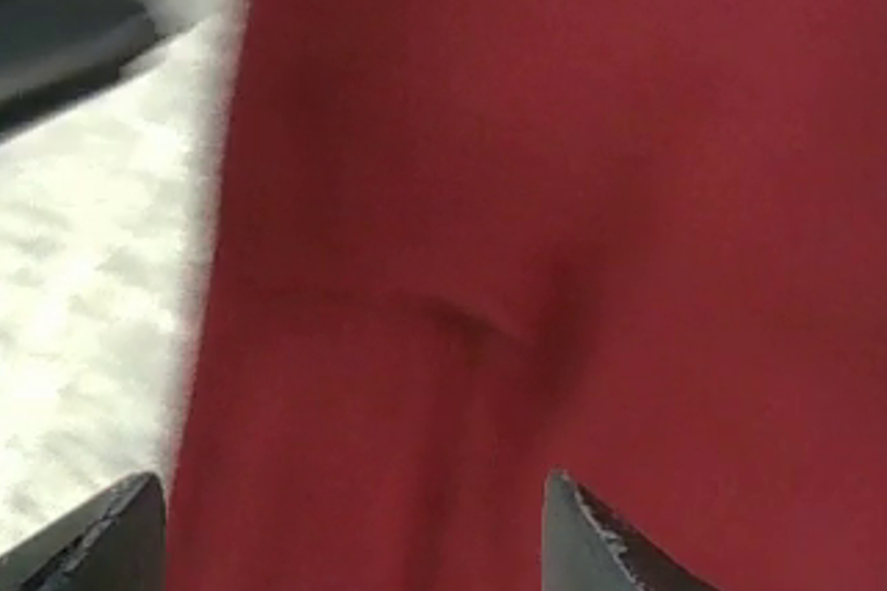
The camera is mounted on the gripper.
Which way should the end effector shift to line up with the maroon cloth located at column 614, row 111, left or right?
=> Right
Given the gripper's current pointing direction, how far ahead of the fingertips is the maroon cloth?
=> About 5.4 inches
